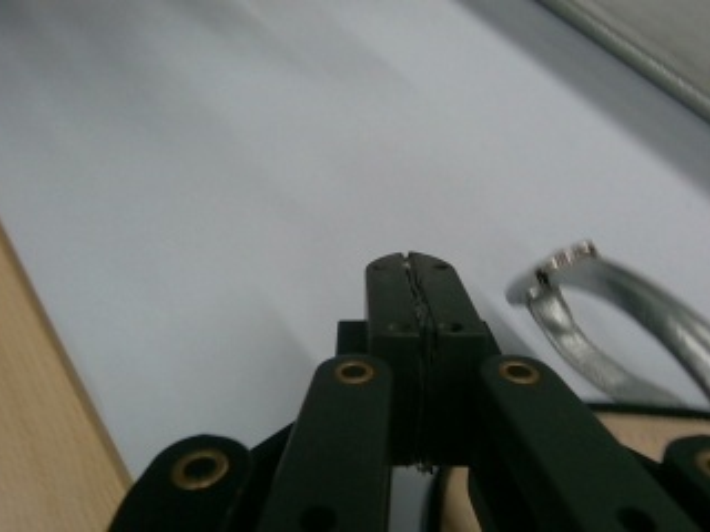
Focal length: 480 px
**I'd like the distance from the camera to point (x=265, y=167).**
7.4 inches

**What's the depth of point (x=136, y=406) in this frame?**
5.5 inches

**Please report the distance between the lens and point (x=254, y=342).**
6.0 inches

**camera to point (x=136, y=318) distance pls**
6.0 inches

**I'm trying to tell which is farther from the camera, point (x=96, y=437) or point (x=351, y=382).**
Point (x=96, y=437)

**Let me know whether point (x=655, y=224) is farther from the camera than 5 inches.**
Yes

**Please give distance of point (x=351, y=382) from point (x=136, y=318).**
4.3 inches

